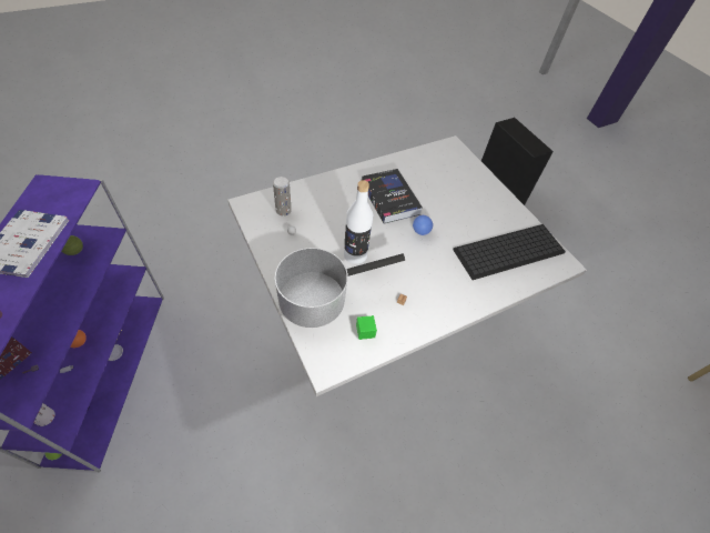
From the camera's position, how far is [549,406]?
2097 mm

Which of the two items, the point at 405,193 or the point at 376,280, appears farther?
the point at 405,193

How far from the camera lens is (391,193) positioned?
1.53 meters

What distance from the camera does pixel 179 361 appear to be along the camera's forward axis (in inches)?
82.82

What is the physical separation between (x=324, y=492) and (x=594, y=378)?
1.44 metres

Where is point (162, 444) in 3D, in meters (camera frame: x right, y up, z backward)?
(-0.827, -0.765, -1.875)

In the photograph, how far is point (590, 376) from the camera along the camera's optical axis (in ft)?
7.24

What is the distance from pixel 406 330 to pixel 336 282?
0.26 m

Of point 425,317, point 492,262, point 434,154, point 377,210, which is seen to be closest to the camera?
point 425,317

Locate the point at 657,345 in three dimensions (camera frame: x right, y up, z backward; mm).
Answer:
(1623, -426, -2342)

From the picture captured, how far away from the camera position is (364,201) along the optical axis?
1.19m

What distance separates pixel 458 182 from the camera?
163.9 centimetres

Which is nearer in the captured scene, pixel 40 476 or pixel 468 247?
pixel 468 247

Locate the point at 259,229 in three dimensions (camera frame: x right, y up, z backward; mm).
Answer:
(-315, 122, -1434)

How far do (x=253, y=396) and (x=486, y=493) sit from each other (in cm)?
110.3

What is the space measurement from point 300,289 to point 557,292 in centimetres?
179.7

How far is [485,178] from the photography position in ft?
5.46

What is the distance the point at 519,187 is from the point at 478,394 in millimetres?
1127

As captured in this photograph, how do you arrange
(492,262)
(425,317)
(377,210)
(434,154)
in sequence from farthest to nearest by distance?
(434,154)
(377,210)
(492,262)
(425,317)

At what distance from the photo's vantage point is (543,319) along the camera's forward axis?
7.850 feet

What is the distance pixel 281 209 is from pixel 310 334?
459 millimetres

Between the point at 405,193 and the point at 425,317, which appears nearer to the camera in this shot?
the point at 425,317

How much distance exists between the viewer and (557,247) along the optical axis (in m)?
1.46
